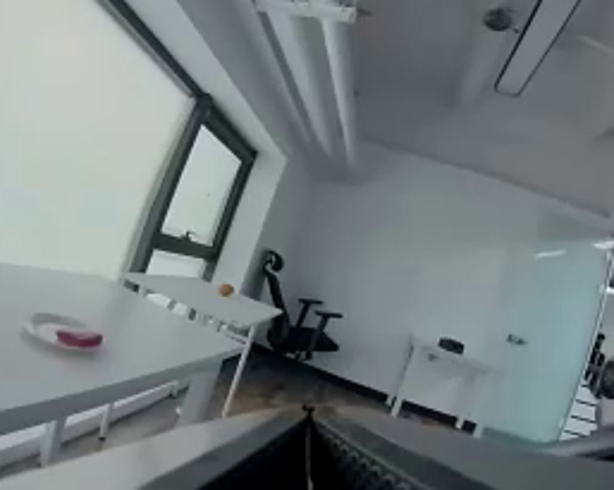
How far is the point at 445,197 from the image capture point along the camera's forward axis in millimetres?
3551

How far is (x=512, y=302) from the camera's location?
3.35 m

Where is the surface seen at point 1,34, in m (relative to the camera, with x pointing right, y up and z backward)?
(-1.002, 0.674, -0.857)

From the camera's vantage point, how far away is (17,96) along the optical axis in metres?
1.02

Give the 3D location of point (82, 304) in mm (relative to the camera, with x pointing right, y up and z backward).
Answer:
(-554, -152, -807)

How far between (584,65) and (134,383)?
11.636 ft

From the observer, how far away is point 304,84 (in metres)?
1.98

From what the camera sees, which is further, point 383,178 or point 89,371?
point 383,178

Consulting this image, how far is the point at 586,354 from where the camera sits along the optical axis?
314.9 cm

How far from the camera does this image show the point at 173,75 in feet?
5.65

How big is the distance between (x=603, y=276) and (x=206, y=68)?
413.0 centimetres

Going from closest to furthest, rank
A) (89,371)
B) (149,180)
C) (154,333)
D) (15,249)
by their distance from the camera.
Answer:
(89,371) → (154,333) → (15,249) → (149,180)

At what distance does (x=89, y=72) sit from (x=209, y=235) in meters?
1.59

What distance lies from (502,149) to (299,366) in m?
3.16

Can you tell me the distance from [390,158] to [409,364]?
6.824 feet

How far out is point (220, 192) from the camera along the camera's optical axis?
2.71m

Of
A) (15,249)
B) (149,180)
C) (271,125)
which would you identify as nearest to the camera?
(15,249)

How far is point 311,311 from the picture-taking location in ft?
12.00

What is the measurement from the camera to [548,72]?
2.58m

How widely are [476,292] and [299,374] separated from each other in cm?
194.7

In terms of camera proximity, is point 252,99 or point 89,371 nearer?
point 89,371

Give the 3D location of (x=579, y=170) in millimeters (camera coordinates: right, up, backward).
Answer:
(2909, 764, -3268)
